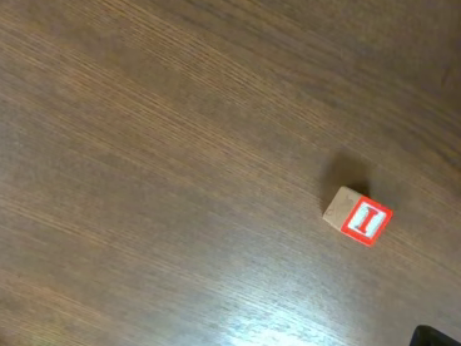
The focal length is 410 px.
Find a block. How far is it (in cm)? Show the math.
Location: (357, 214)
Edges: (332, 202), (382, 230)
Size in pixels = sqrt((382 - 332)**2 + (230 - 202)**2) = 57 px
Physical size ~ 4.1 cm
Distance = focal length * physical size / size in pixels = 410 * 4.1 / 57 = 29.5 cm
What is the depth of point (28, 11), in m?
0.259
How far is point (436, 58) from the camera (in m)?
0.293
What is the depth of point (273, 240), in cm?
32.5
